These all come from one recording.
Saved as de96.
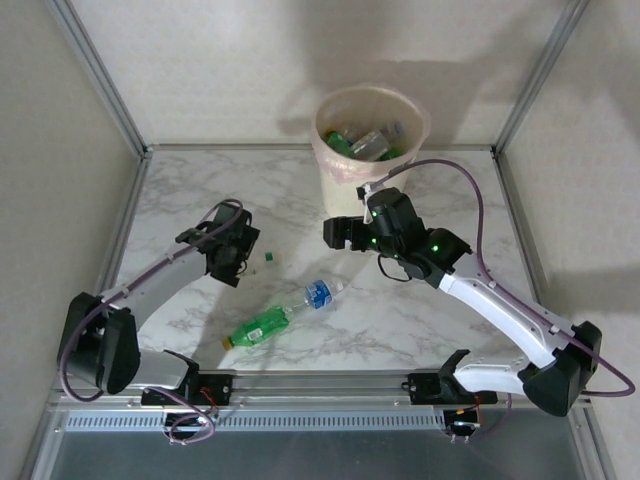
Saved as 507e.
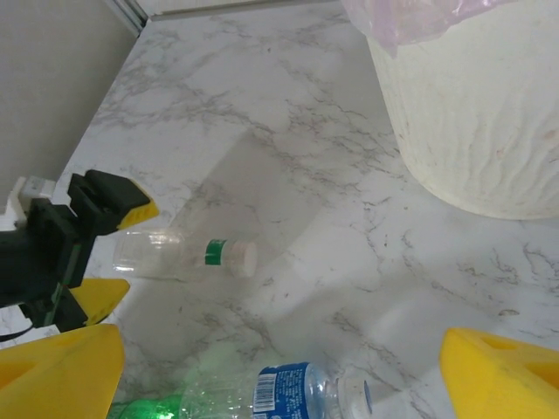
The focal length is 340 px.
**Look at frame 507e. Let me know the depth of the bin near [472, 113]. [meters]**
About 0.193 m.

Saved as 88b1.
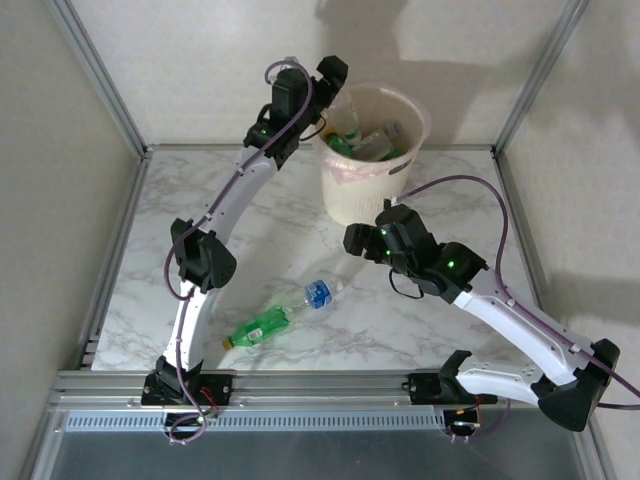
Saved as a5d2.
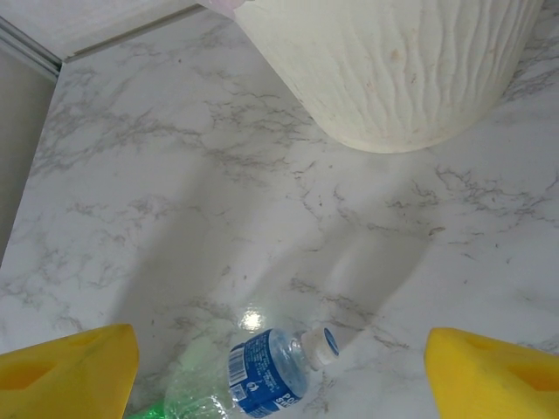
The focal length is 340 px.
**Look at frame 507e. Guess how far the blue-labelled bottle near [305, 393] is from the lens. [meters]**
About 0.267 m.

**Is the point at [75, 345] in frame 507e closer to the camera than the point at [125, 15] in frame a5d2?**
Yes.

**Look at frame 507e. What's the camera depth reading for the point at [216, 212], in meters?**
About 0.445 m.

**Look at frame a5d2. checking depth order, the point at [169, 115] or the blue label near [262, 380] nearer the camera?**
The blue label near [262, 380].

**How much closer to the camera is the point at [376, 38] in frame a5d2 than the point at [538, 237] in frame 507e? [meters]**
0.102 m.

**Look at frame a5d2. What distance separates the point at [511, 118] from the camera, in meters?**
About 0.314 m.

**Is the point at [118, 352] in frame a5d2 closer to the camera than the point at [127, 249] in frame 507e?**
Yes.

